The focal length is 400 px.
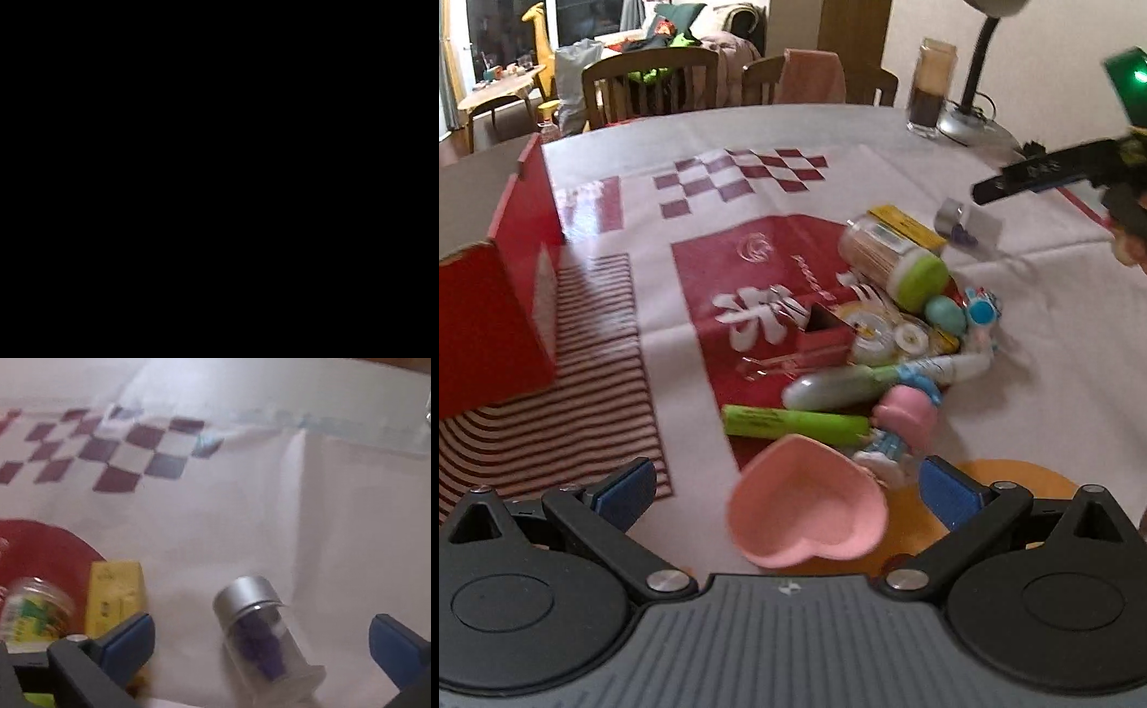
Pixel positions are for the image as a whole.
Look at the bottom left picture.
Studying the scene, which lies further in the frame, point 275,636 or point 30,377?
point 30,377

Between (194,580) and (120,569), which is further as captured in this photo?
(194,580)

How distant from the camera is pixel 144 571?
0.904ft

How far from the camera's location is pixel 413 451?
1.196 feet

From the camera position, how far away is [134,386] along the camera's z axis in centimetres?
45.5

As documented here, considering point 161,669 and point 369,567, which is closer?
point 161,669

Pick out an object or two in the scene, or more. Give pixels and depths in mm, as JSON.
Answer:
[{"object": "silver cap", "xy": [246, 597], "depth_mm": 223}]

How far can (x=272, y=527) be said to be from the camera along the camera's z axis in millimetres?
300

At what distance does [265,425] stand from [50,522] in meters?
0.227

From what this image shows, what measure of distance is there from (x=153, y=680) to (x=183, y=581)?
7.4 cm

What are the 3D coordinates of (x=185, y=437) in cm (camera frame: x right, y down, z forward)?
(-3.0, -9.2, 37.9)

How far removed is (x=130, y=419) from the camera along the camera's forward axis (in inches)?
15.23

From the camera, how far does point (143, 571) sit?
276 mm

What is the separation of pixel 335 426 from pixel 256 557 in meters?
0.194

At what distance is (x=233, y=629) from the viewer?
0.218 meters

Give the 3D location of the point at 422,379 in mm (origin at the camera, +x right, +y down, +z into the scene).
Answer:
(287, -219, 481)

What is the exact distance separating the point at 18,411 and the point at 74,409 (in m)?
0.083

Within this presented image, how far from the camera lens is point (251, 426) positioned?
1.282ft
